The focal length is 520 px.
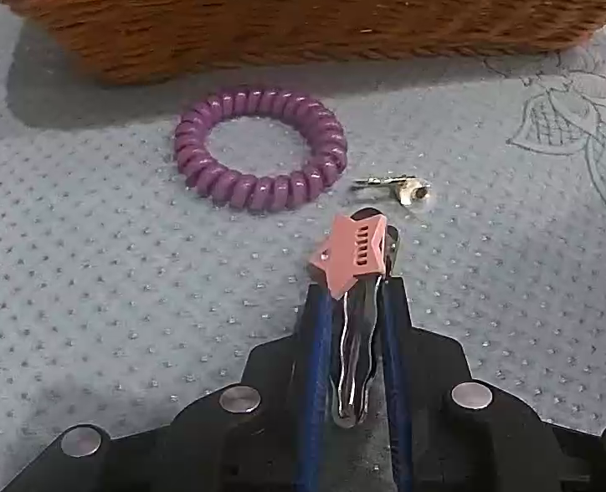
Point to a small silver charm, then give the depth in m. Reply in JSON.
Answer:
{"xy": [397, 190], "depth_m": 0.161}

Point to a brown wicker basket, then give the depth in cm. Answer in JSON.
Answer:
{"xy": [324, 11], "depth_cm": 16.2}

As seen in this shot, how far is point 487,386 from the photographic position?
0.083 metres

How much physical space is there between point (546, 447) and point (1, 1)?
169mm

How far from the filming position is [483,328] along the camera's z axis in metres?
0.135

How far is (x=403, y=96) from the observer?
0.188m

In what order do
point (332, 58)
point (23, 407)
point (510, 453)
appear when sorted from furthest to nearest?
point (332, 58) > point (23, 407) > point (510, 453)

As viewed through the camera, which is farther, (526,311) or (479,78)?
(479,78)

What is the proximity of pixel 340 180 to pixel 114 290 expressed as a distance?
7.8 cm

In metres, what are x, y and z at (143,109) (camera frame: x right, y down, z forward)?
(-0.059, -0.048, 0.177)

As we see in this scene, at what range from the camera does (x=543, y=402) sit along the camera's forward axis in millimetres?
123

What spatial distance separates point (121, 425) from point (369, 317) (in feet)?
0.221

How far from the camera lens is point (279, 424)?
83 millimetres

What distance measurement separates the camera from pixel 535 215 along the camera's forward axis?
15.9 cm

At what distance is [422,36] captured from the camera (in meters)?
0.190

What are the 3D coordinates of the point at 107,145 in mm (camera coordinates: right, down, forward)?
(-68, -33, 167)

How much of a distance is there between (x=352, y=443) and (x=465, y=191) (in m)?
0.090

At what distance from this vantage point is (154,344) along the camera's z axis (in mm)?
129

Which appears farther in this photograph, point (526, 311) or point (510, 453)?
point (526, 311)

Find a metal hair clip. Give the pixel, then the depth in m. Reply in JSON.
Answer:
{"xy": [353, 258], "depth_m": 0.132}

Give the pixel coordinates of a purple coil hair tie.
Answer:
(260, 147)
